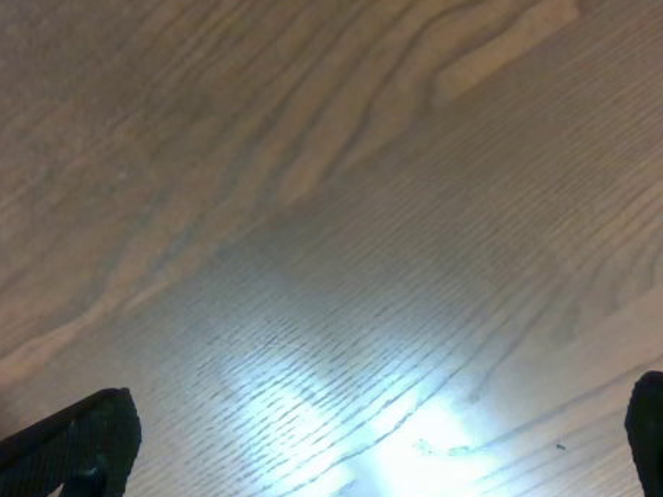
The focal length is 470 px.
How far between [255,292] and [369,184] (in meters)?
0.10

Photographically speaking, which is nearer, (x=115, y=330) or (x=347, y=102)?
(x=347, y=102)

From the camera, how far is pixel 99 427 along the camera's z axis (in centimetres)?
8.4

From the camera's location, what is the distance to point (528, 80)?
0.903 ft

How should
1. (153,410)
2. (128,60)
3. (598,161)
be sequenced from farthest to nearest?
(153,410) → (598,161) → (128,60)

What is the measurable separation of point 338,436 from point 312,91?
0.22 m

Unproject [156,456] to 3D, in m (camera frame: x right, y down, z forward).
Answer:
(-0.113, 0.136, 0.315)

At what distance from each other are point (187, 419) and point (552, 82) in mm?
311

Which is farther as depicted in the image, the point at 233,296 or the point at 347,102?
the point at 233,296

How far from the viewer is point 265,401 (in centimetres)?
31.0

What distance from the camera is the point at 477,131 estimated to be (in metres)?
0.28

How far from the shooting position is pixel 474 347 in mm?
309

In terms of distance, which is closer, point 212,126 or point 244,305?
point 212,126

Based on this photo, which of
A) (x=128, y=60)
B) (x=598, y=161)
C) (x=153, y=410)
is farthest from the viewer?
(x=153, y=410)

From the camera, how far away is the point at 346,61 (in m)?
0.27

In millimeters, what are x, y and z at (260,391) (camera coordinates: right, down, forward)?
(-45, 92, 308)

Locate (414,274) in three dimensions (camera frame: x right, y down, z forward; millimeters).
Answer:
(53, 17, 297)

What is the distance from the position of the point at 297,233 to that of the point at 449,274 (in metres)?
0.10

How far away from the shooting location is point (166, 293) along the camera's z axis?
11.53 inches

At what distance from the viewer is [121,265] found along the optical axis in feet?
0.95

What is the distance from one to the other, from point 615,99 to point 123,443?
314mm

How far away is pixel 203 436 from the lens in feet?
1.03

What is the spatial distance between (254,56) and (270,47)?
0.01 metres
